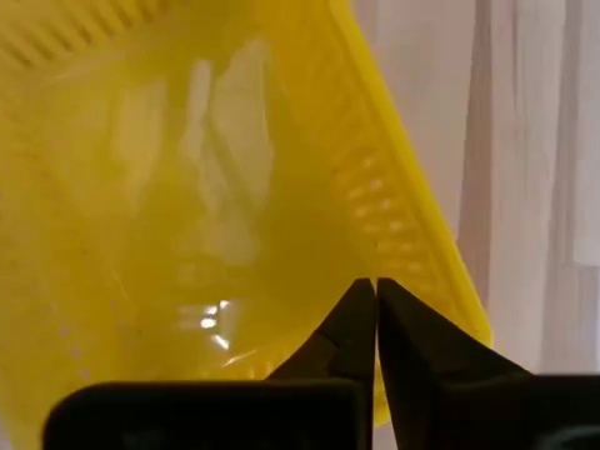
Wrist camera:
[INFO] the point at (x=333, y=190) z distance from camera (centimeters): 16.9
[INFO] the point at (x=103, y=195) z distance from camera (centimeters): 16.8
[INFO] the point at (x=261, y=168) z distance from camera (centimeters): 16.9
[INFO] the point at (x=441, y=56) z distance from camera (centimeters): 17.1
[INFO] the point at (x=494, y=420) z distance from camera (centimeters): 4.0
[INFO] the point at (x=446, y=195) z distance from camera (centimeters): 17.2
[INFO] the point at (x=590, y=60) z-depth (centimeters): 17.3
